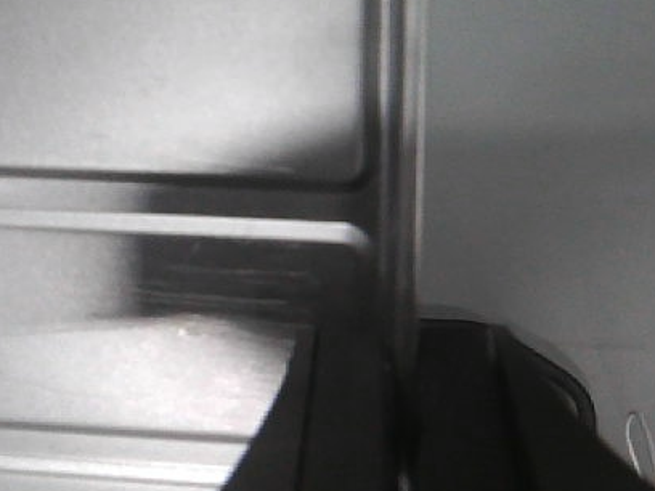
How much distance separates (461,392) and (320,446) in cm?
2.1

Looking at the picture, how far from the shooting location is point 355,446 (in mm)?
86

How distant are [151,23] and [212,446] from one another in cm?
7.3

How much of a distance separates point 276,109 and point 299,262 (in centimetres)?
2.5

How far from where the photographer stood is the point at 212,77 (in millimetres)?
129

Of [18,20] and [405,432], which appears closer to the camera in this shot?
[405,432]

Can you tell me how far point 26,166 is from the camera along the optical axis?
137mm

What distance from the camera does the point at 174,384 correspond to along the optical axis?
0.143m

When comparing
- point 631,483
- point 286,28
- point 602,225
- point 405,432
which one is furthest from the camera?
point 602,225

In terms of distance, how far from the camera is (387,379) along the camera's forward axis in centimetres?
10.0

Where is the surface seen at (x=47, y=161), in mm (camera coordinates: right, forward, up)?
(-46, 137, 14)

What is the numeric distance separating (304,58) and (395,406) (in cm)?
5.7

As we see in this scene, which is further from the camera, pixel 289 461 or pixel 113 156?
pixel 113 156

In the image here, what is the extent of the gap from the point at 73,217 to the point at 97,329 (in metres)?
0.020

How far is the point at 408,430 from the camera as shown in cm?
9.7

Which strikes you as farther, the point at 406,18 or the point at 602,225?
the point at 602,225

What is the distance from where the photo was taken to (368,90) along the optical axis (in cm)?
12.3

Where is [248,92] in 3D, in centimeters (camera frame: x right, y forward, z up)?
(-1.3, 12.7, 2.5)

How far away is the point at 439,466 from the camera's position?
0.286 feet

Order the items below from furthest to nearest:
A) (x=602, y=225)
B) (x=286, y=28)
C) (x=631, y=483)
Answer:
(x=602, y=225), (x=286, y=28), (x=631, y=483)

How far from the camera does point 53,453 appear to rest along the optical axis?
0.149m

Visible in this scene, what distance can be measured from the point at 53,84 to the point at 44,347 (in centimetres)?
4.5

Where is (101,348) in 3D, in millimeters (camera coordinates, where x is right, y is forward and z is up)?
(-38, 143, -17)
